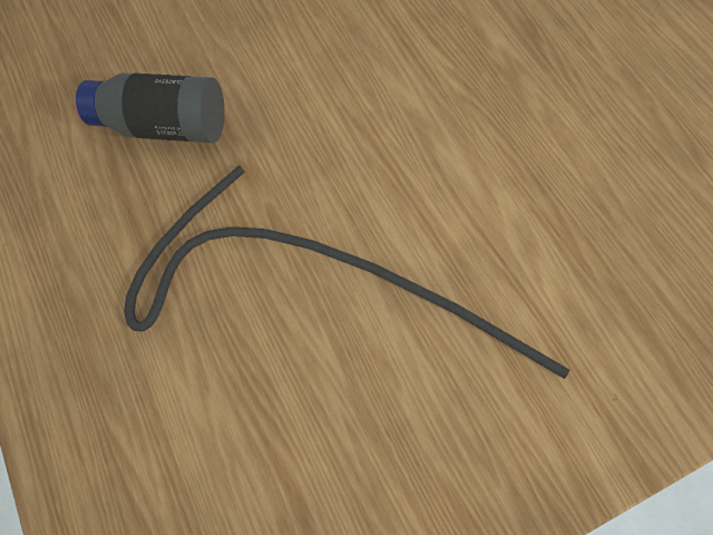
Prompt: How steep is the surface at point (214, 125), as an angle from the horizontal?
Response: 90 degrees

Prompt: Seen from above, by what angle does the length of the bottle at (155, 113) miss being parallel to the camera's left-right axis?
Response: 7 degrees

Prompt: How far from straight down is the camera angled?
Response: 19 degrees

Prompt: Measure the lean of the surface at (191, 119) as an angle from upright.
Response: 38 degrees

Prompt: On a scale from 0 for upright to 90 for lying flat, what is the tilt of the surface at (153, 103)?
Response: 63 degrees

